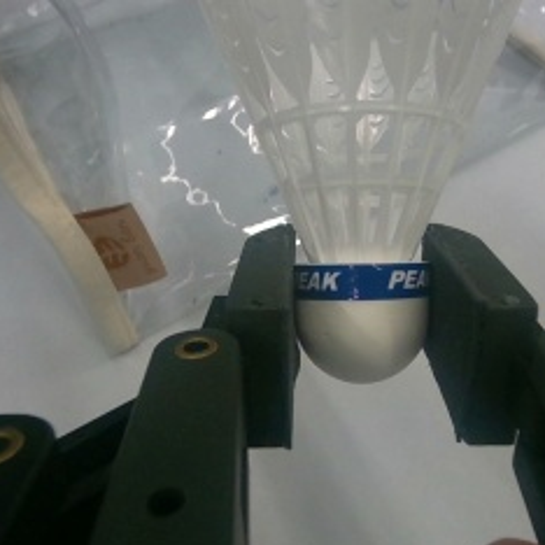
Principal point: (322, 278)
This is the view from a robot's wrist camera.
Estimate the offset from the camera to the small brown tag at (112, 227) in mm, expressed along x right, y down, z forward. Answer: -64, -16, 153
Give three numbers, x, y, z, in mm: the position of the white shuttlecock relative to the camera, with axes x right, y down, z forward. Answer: 6, -34, 84
